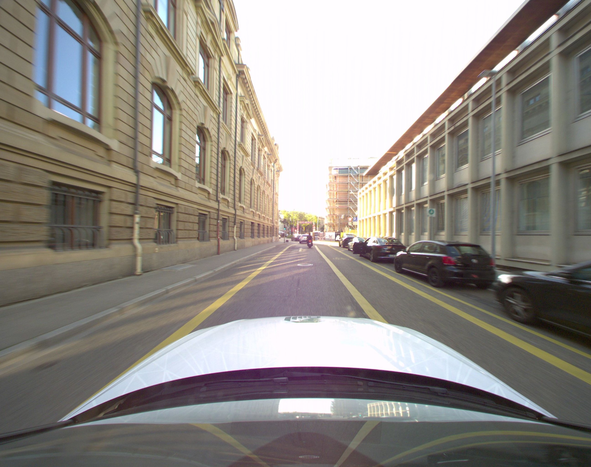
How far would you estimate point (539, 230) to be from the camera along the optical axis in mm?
8418

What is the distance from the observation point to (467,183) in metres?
11.7

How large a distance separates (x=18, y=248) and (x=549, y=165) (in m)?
15.0

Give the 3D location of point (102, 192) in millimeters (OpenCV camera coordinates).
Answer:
(-5657, -1120, 6362)

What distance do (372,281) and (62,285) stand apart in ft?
26.7

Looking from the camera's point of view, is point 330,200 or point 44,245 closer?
point 44,245

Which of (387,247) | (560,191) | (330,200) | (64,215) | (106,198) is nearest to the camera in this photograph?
(64,215)

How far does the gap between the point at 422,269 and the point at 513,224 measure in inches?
217

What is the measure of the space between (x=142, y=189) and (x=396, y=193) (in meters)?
20.2

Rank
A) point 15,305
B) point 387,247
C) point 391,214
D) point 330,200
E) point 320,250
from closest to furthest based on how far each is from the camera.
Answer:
point 15,305
point 387,247
point 320,250
point 391,214
point 330,200

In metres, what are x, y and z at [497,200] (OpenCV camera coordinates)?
(9.23, -1.46, 10.30)

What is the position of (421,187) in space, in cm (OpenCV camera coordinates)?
(949, -343, 1730)

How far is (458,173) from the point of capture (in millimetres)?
12962

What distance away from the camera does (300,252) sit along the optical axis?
1813 centimetres

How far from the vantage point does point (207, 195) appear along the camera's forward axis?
13499mm

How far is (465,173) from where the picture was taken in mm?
12401

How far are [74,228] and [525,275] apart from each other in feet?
33.1

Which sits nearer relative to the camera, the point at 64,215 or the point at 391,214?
the point at 64,215

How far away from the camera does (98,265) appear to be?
6.05 meters

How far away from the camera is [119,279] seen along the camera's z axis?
6712 millimetres

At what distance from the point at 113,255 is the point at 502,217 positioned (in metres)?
14.7

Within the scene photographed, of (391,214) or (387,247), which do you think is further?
(391,214)

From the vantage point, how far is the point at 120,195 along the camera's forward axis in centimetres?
684
